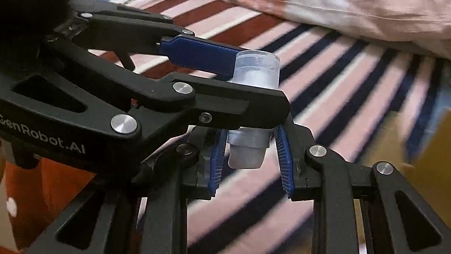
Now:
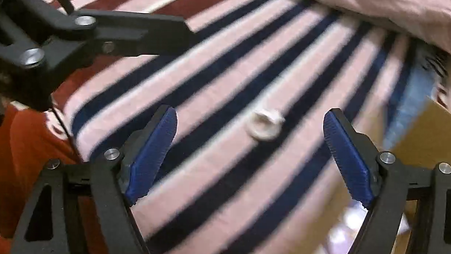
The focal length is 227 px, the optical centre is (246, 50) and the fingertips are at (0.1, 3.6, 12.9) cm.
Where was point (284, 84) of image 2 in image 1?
[312, 114]
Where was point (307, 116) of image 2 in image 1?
[334, 143]
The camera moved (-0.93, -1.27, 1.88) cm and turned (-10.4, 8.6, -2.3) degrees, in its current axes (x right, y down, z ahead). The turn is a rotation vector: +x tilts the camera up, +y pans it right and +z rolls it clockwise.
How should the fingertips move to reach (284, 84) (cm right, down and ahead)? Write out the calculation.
Match in image 1: (312, 114)
Lens distortion: too large to triangulate
Estimated depth: about 34.5 cm
Right of the camera = (x - centre x) * depth / focal length = (284 - 246) * 34.5 / 227 = 5.8 cm
Down from the camera = (y - centre y) * depth / focal length = (84 - 50) * 34.5 / 227 = 5.2 cm
Offset = (right, down, depth) - fingertips = (5.8, 5.2, 34.5) - (0.1, 3.6, 12.9) = (5.7, 1.6, 21.6) cm
Would the fingertips close on that exact spot? no
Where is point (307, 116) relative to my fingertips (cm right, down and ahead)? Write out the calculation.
Match in image 1: (334, 143)
Lens distortion: too large to triangulate
Estimated depth: about 31.0 cm
Right of the camera: about 8.8 cm
Down from the camera: about 9.5 cm
Offset = (right, down, depth) - fingertips = (8.8, 9.5, 31.0) - (0.1, 3.6, 12.9) = (8.7, 5.9, 18.1) cm
Would the fingertips close on that exact spot? no
